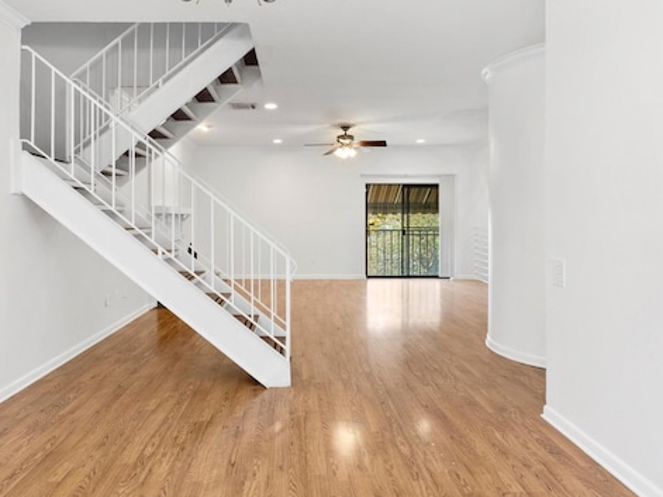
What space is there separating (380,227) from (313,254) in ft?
5.19

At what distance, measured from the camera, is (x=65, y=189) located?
3.17 m

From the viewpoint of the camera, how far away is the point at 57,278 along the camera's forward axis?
379cm

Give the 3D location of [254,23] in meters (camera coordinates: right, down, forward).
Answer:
(-0.56, -1.62, 3.37)

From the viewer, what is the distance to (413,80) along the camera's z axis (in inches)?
201

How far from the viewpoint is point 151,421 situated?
9.35 feet

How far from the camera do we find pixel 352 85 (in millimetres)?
5144

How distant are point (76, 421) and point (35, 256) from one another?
1365mm

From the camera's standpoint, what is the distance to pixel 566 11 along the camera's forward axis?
275 centimetres

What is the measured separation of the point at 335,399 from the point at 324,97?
370cm

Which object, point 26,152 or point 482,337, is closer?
point 26,152

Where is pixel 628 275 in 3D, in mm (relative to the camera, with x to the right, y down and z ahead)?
(1339, 117, 2303)

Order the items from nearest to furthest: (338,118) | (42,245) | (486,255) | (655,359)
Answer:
1. (655,359)
2. (42,245)
3. (338,118)
4. (486,255)

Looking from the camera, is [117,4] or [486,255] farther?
[486,255]

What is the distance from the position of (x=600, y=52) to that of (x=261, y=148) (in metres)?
7.60

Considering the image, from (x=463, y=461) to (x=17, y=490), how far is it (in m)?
2.08

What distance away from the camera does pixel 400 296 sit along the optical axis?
25.4 feet

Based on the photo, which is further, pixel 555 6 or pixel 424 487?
pixel 555 6

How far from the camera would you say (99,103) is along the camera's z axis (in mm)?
3378

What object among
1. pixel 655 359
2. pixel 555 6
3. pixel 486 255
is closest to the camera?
pixel 655 359

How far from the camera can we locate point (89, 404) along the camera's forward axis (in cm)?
307

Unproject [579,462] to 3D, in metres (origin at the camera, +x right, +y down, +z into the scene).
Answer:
(1.21, 1.05, 2.53)

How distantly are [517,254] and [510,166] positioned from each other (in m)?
0.76
